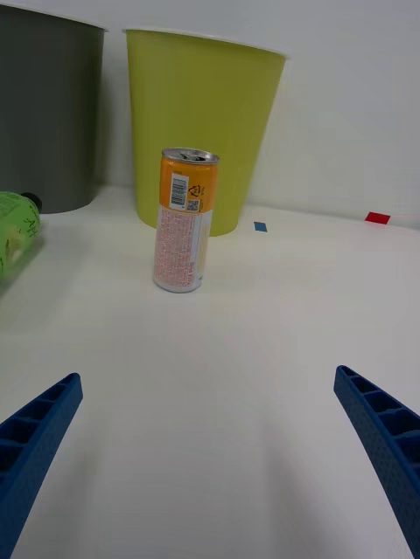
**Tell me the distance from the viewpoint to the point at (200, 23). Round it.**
0.48 m.

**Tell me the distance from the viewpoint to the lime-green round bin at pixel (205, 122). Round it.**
0.39 m.

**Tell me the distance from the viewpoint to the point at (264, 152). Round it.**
0.58 m.

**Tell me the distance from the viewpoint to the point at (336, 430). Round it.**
0.24 m.

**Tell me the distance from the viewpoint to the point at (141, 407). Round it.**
0.23 m.

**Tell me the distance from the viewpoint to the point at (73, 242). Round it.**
0.42 m.

